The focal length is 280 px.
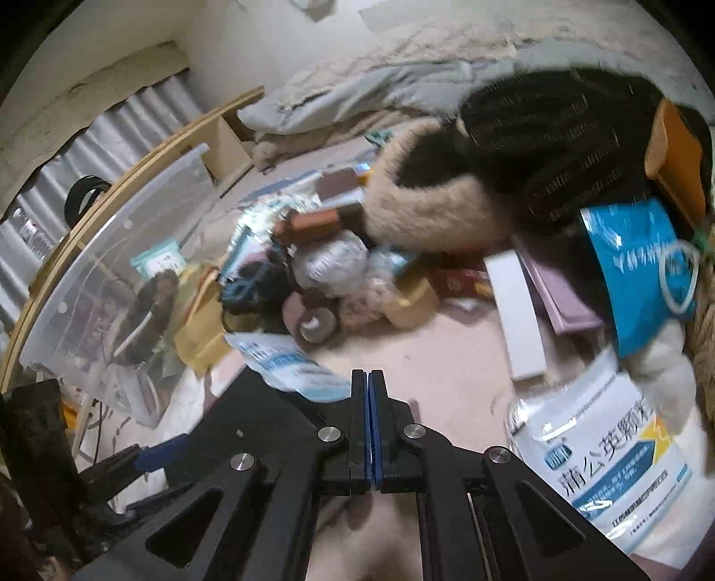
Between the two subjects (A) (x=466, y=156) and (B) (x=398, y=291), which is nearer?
(A) (x=466, y=156)

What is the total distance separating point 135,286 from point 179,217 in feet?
0.348

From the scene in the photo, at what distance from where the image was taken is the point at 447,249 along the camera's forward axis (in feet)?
0.518

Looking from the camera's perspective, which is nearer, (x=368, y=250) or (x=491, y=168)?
(x=491, y=168)

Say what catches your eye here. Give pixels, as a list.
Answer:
- clear storage bin (112, 268)

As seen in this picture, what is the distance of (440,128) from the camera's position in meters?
0.176

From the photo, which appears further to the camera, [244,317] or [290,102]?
[290,102]

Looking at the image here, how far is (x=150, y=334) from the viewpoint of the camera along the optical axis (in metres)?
0.262

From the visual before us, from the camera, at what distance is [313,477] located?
62 millimetres

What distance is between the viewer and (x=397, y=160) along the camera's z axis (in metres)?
0.177

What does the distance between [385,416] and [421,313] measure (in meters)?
0.106

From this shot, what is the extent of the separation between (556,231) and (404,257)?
9.3 centimetres

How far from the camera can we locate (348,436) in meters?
0.079

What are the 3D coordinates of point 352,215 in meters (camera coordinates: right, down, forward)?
(-0.005, -0.063, 0.182)

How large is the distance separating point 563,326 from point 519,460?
72mm

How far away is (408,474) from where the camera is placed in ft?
0.213

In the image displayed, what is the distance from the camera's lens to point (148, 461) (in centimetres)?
13.7

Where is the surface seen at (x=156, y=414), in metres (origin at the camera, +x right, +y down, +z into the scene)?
(-0.252, 0.133, 0.255)
